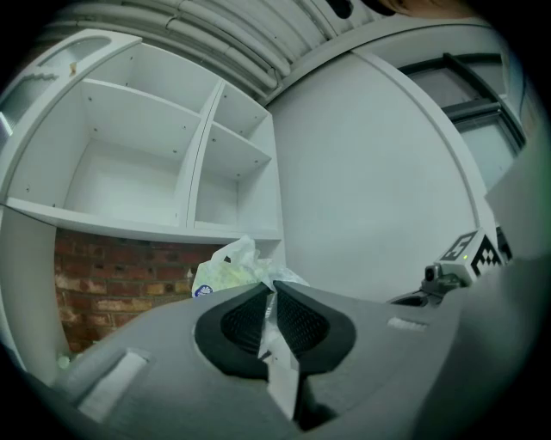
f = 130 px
point (x=252, y=182) depth: 555 mm
farther from camera (point (x=182, y=268) vs point (x=359, y=210)): point (x=359, y=210)
point (x=365, y=190) z distance from camera: 531 mm
point (x=393, y=196) to point (x=269, y=221) dist: 545 mm
point (x=380, y=210) camera distance: 479 mm
range point (x=182, y=268) to point (x=359, y=210): 802 mm
